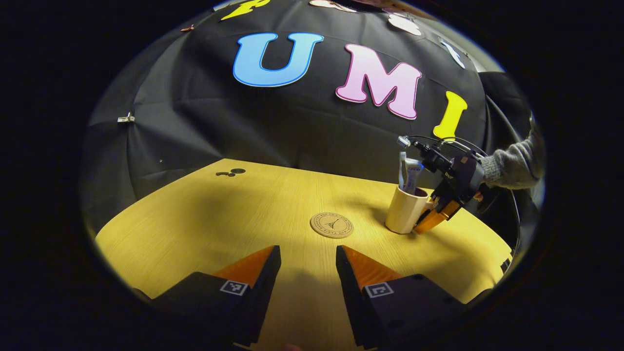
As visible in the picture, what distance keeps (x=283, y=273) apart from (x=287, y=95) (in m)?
0.555

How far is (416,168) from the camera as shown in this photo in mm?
290

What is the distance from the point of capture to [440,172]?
626 mm

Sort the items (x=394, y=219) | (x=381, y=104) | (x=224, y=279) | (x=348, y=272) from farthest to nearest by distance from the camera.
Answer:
(x=381, y=104)
(x=394, y=219)
(x=348, y=272)
(x=224, y=279)

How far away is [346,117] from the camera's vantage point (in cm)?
51.1

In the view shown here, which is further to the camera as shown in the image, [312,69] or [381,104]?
[381,104]

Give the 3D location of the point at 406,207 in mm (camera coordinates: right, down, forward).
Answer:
(200, 69, 281)

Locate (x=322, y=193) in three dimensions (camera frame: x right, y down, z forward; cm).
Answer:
(3.2, 5.0, 45.7)

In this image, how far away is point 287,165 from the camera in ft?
2.099

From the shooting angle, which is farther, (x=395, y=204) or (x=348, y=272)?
(x=395, y=204)

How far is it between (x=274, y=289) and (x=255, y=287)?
0.351ft

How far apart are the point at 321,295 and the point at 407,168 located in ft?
1.052

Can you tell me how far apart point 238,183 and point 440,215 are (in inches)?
20.84

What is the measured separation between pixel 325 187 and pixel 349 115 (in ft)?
0.997

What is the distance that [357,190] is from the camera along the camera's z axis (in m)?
0.524

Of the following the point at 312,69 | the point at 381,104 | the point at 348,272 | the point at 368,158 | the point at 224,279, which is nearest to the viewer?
the point at 224,279

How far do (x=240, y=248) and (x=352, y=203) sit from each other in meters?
0.321

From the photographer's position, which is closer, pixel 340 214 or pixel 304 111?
pixel 340 214

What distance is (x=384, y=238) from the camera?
0.280m

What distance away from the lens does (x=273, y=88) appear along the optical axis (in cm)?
44.1

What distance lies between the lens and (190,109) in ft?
1.418

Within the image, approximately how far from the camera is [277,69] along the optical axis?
39.6 centimetres

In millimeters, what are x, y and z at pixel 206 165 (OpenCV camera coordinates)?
(-467, -71, 579)
